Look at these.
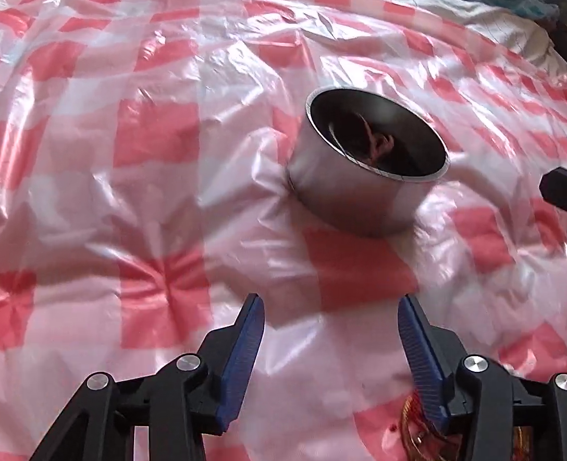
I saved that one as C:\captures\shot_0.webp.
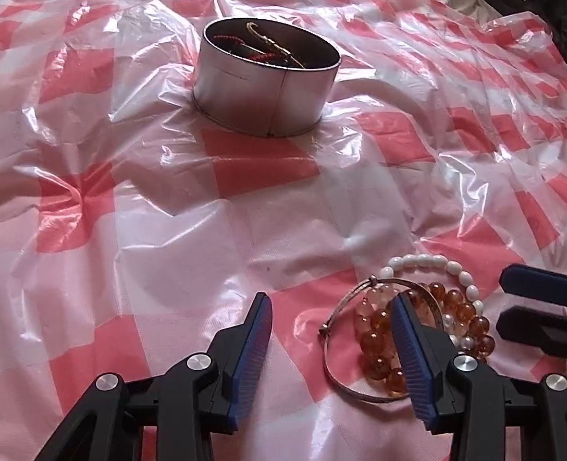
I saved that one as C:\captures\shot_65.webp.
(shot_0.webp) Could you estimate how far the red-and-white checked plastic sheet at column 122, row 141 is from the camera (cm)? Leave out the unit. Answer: 17.8
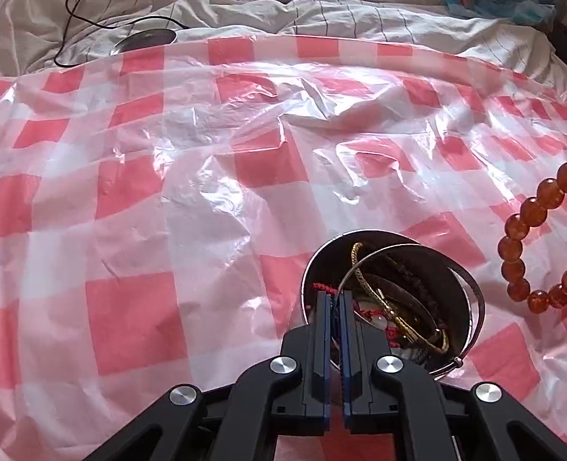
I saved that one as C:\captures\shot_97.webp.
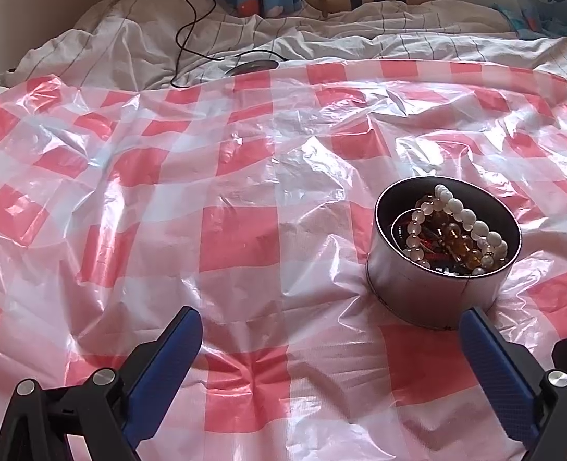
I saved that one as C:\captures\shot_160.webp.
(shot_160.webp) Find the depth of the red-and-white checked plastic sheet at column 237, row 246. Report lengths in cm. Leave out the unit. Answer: 22.1
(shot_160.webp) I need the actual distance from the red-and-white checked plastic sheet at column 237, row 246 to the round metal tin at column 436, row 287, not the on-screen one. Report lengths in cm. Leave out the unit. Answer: 13.2
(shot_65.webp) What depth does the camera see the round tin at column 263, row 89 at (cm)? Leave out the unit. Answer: 17.3
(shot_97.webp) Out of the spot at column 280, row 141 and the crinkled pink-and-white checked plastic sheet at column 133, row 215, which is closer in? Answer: crinkled pink-and-white checked plastic sheet at column 133, row 215
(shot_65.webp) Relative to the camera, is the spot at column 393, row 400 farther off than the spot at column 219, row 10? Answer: no
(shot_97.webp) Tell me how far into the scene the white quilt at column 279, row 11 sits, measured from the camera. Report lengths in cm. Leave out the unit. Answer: 48.1
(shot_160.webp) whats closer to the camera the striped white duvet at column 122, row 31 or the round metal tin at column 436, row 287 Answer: round metal tin
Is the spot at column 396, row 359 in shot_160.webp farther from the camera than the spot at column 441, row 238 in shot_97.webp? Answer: no
